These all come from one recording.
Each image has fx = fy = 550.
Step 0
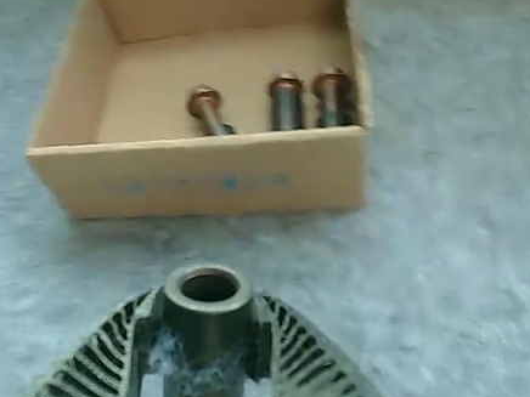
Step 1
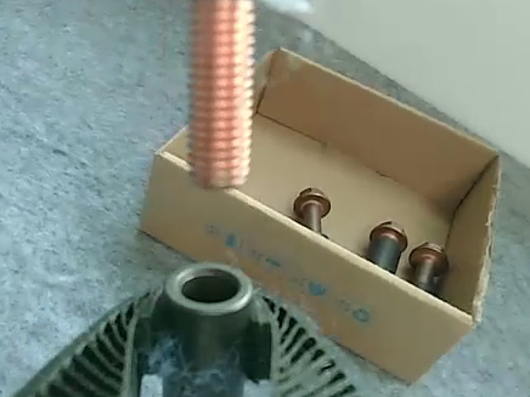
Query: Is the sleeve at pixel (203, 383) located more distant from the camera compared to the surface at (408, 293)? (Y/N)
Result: N
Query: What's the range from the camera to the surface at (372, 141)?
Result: 348 millimeters
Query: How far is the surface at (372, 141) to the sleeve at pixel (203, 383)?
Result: 261 millimeters
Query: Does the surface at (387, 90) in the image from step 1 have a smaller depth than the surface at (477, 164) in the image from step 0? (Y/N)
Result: N
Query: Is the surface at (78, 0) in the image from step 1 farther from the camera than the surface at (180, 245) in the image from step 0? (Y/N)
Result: Y
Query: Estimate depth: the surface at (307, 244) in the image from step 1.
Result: 237 millimeters
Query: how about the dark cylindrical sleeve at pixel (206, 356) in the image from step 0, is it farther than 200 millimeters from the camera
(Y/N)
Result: N
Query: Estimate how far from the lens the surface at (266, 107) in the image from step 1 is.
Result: 371 millimeters
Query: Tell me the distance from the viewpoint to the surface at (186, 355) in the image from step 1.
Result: 108 millimeters
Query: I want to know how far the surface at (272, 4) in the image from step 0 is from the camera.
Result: 324 millimeters
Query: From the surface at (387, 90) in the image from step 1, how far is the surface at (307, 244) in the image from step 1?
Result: 265 millimeters
